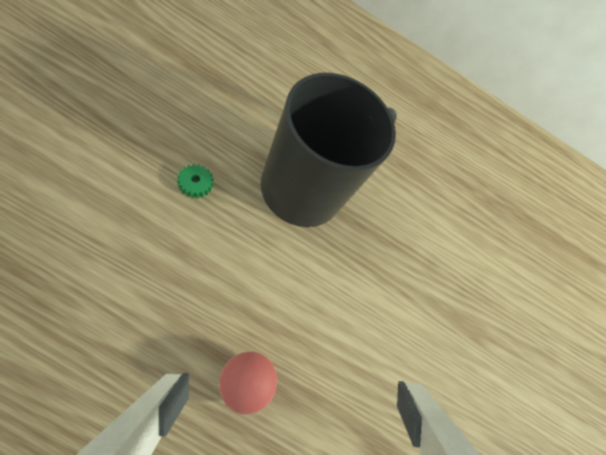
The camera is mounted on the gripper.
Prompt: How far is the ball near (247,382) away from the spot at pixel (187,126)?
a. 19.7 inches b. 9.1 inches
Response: b.

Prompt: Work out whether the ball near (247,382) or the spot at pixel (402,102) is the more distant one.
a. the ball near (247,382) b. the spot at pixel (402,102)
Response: b.

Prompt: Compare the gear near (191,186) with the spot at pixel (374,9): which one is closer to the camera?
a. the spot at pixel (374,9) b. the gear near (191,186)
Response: b.

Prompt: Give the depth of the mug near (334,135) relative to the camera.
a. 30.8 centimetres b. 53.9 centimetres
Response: a.

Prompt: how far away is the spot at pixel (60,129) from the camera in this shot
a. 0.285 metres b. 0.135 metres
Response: a.

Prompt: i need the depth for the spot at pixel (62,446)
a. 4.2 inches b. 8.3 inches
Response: b.

